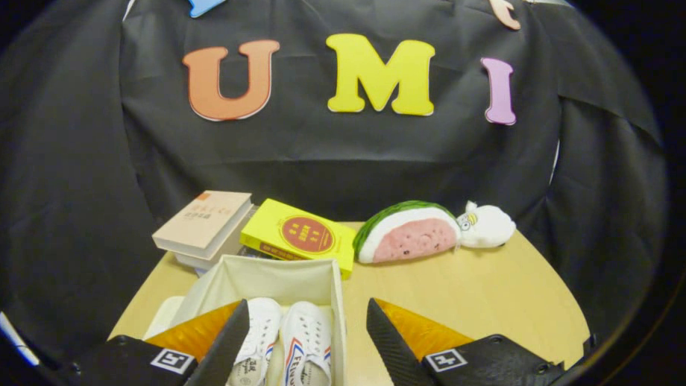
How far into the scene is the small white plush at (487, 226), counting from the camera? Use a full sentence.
The distance between the lens and the small white plush at (487, 226) is 58.4 cm.

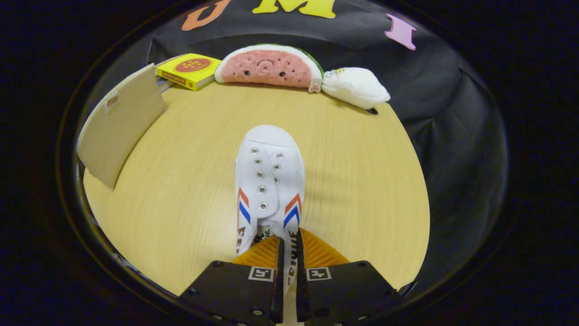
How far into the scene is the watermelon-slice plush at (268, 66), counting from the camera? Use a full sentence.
The distance between the lens and the watermelon-slice plush at (268, 66) is 26.7 cm.

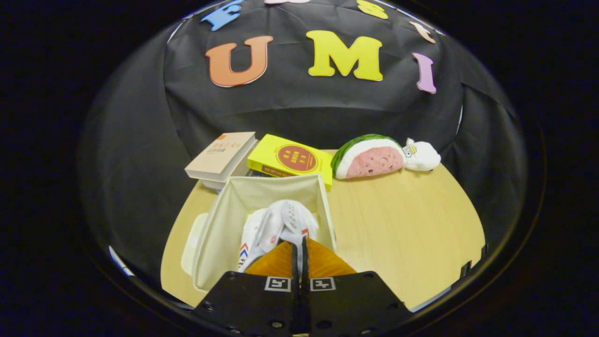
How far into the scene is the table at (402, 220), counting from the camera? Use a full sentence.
The distance between the lens and the table at (402, 220) is 34.2 cm.

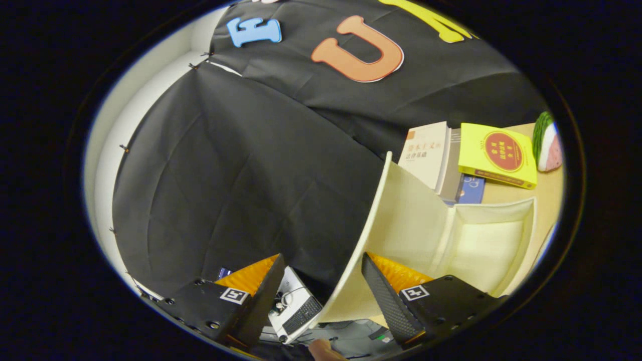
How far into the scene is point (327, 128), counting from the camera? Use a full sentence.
The distance between the lens and point (327, 128) is 72.3 cm.

